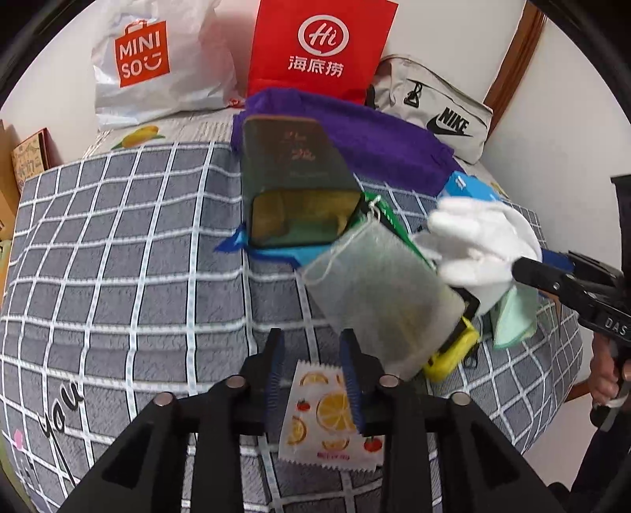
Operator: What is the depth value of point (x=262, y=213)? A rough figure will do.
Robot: 153mm.
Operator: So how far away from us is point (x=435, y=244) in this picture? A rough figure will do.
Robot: 191mm.
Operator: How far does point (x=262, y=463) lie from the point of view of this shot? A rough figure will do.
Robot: 103mm.
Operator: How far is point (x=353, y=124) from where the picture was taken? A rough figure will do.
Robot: 365mm.
